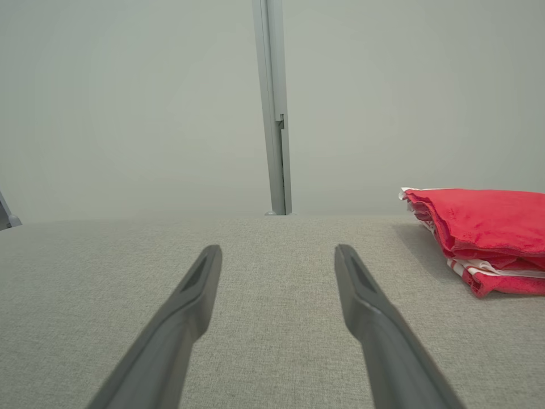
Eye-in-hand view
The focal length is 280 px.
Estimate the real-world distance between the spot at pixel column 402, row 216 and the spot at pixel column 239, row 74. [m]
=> My estimate is 0.509 m.
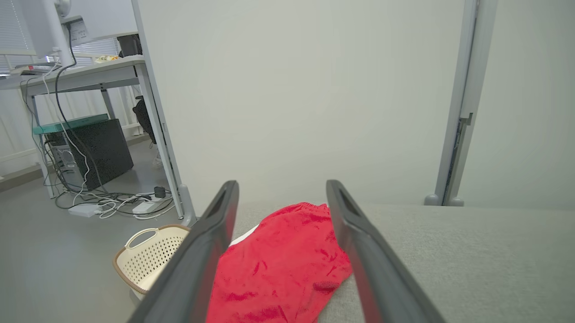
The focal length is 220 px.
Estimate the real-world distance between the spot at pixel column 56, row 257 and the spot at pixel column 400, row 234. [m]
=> My estimate is 1.405 m.
